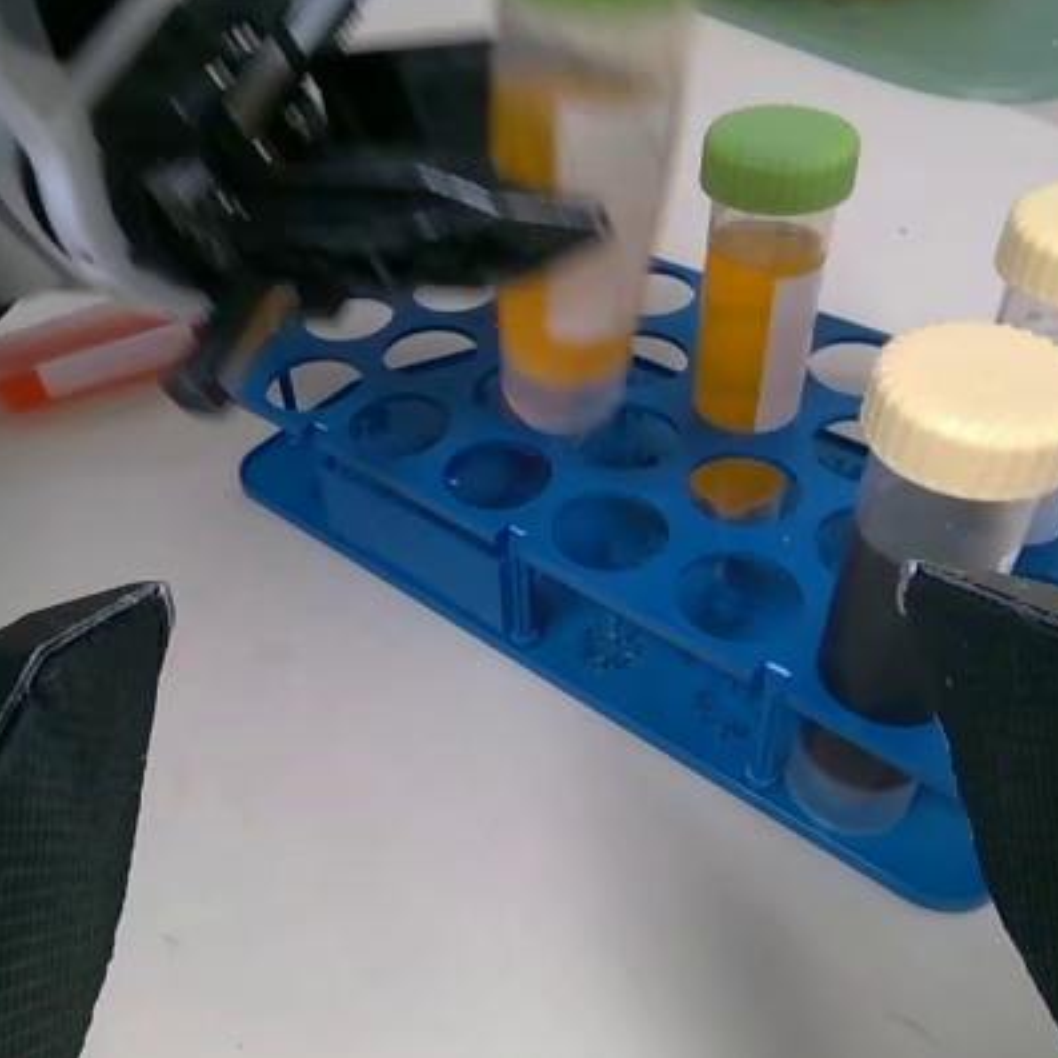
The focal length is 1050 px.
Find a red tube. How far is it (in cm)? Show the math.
Position in the image: (97, 363)
Endpoints: (68, 315), (89, 397)
Span in pixels = sqrt((89 - 68)**2 + (397 - 315)**2) = 85 px
Actual span ~ 3.0 cm
Distance from the camera = focal length * actual span / span in pixels = 1050 * 3.0 / 85 = 37.1 cm
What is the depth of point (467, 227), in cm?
18.1
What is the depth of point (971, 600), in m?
0.089
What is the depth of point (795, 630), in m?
0.223
